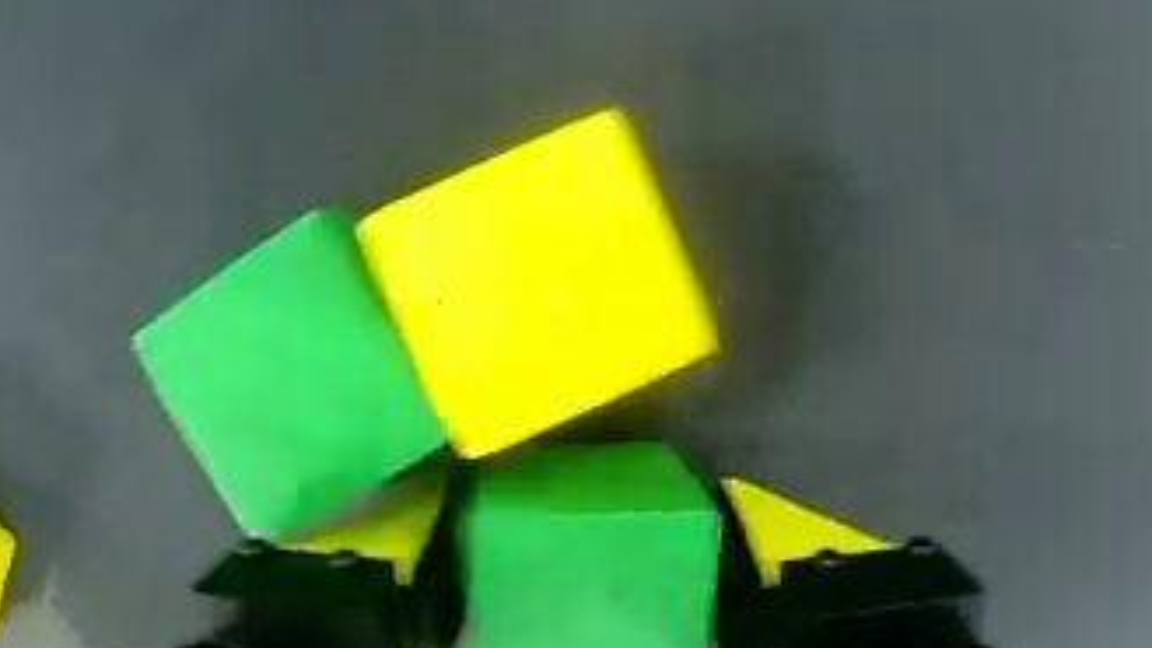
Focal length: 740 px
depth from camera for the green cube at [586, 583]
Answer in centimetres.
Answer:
8.2 centimetres
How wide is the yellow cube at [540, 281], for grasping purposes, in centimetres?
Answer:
3.2 centimetres
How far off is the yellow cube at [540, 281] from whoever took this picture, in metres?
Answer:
0.078 metres
